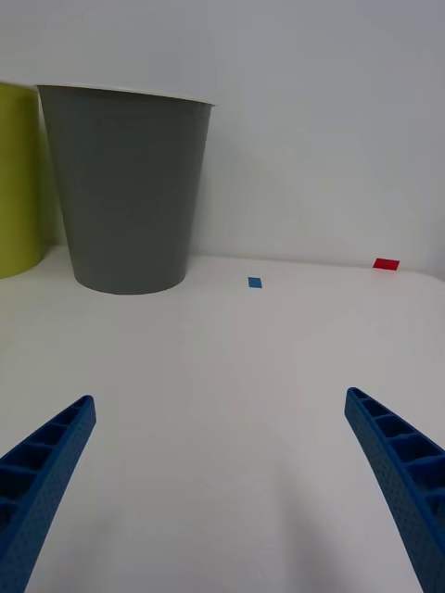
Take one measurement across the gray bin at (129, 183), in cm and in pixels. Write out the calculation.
Real size ~ 23.2 cm
Edges: (99, 290), (125, 92)
Size in the image = sqrt((125 - 99)**2 + (290 - 92)**2) = 200 px
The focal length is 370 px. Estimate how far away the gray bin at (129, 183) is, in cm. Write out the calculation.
Distance from the camera = focal length * real size / size in the image = 370 * 23.2 / 200 = 42.9 cm
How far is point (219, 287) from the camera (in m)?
0.513
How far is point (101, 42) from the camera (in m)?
0.487
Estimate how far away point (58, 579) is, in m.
0.173
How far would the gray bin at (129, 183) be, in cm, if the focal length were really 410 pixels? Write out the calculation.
Distance from the camera = focal length * real size / size in the image = 410 * 23.2 / 200 = 47.6 cm
